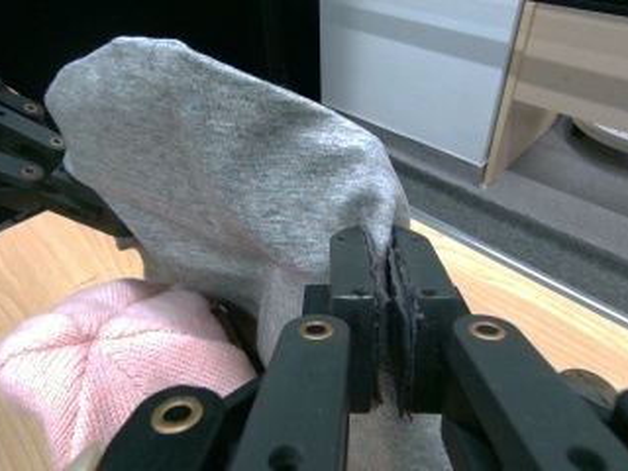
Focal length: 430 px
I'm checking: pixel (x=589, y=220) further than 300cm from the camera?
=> no
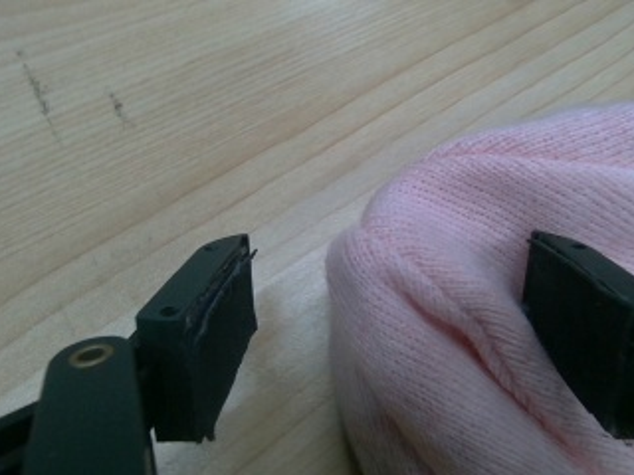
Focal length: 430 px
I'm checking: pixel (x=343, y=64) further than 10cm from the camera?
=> yes
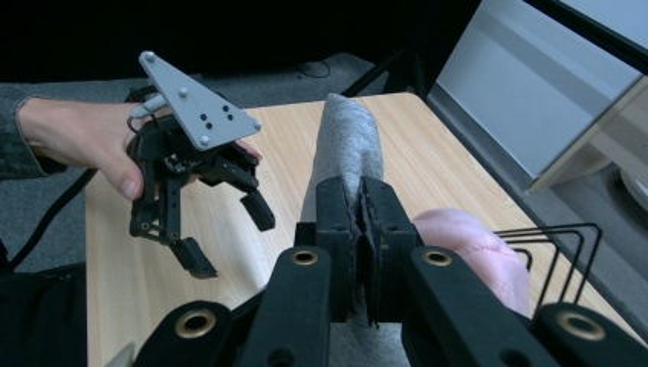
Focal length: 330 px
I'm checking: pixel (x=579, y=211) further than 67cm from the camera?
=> yes
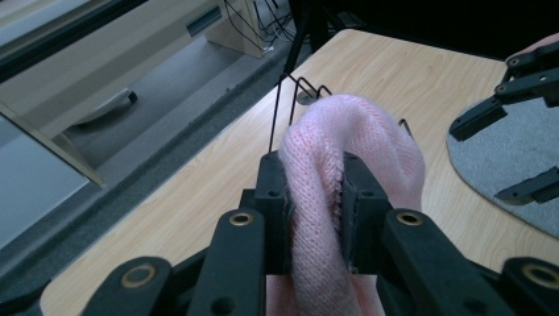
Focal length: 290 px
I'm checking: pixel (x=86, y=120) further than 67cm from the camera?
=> yes
